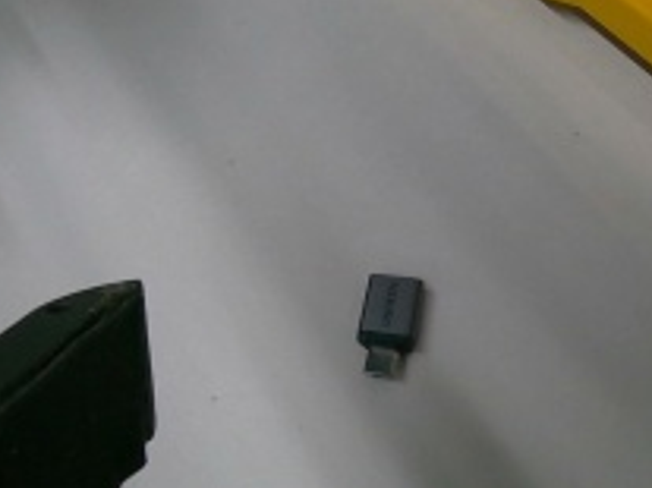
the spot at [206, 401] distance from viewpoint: 18.3 centimetres
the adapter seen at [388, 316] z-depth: 17.4 centimetres
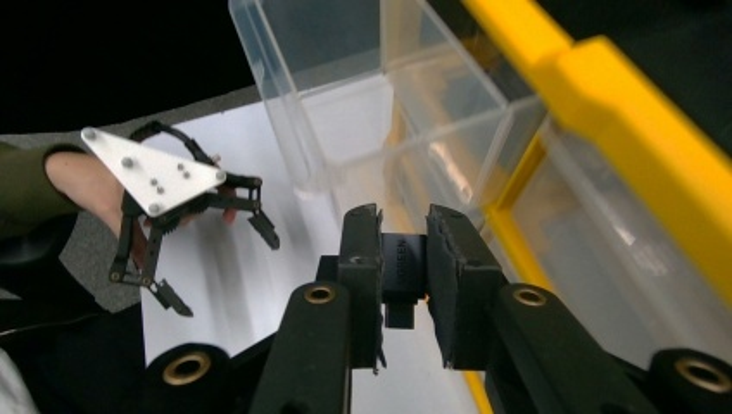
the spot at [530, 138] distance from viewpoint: 14.3 centimetres
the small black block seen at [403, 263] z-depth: 9.3 centimetres
